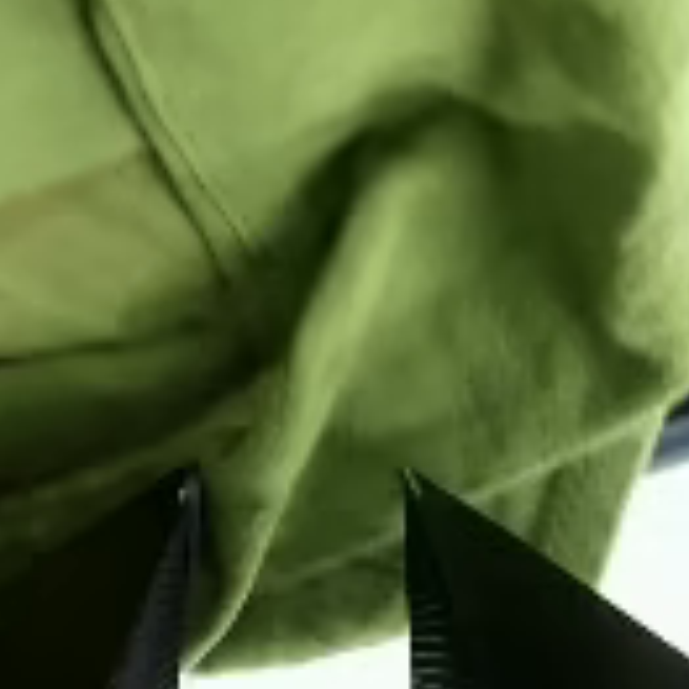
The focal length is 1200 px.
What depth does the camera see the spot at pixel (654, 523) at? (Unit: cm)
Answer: Its depth is about 31 cm.
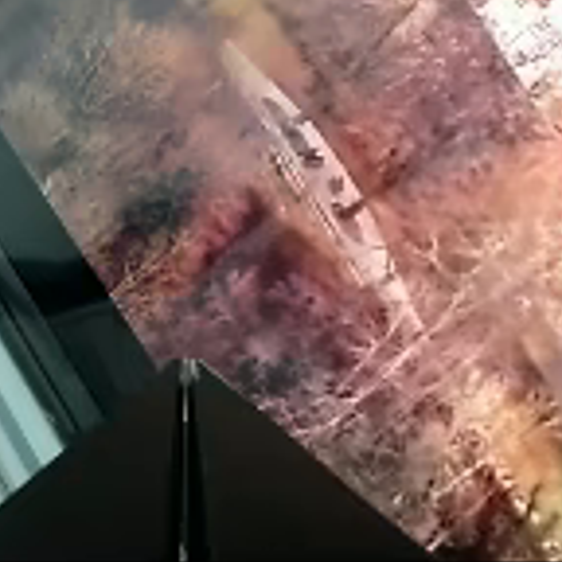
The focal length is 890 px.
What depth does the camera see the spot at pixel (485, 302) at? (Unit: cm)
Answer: Its depth is about 40 cm.
